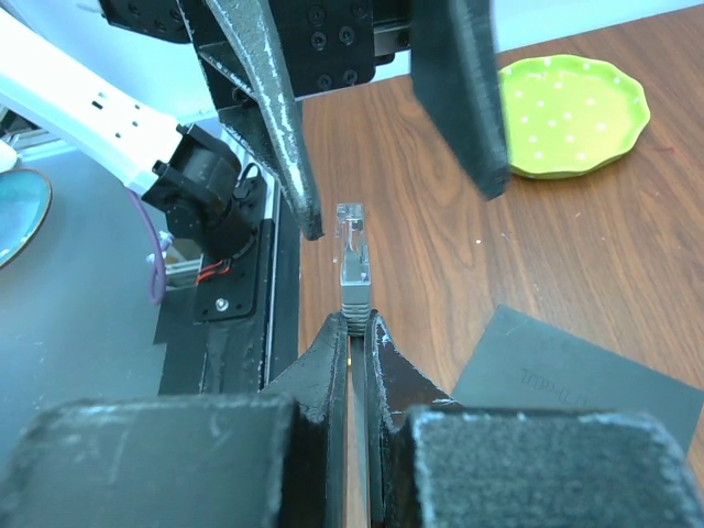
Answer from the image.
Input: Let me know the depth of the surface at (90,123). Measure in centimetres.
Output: The surface at (90,123) sits about 34.2 cm away.
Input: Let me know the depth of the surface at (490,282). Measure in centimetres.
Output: The surface at (490,282) sits about 42.1 cm away.
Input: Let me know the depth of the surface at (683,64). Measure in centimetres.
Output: The surface at (683,64) sits about 50.9 cm away.
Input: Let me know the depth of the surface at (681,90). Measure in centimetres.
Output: The surface at (681,90) sits about 48.8 cm away.
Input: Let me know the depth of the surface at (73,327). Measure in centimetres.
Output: The surface at (73,327) sits about 50.5 cm away.
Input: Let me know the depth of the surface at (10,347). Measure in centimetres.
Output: The surface at (10,347) sits about 50.9 cm away.
